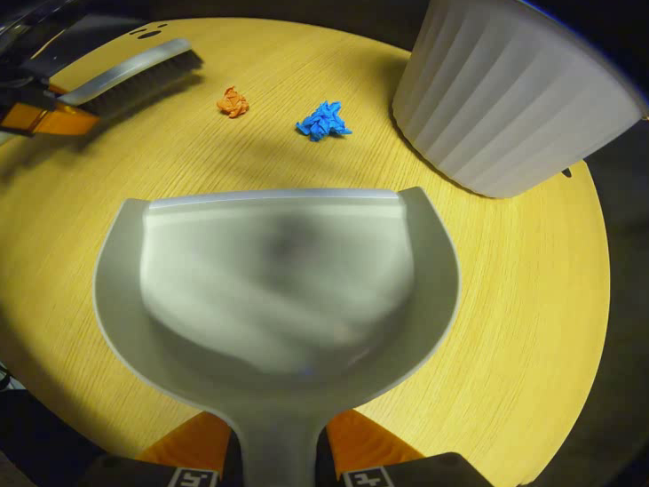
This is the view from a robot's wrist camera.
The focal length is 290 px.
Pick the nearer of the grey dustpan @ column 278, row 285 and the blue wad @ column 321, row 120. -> the grey dustpan
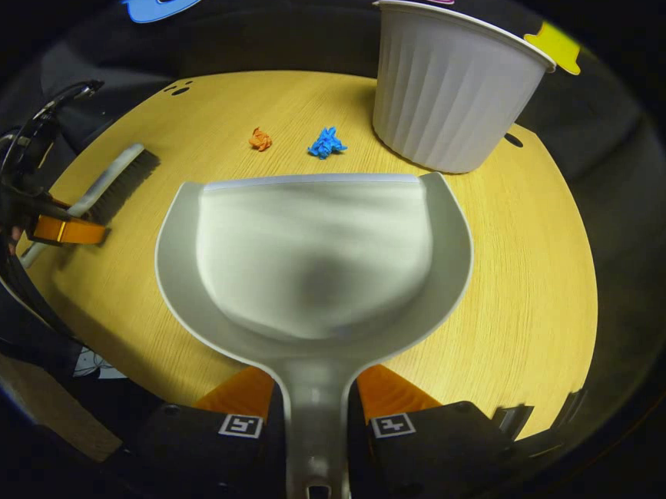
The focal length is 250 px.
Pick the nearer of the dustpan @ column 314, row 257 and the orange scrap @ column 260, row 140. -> the dustpan
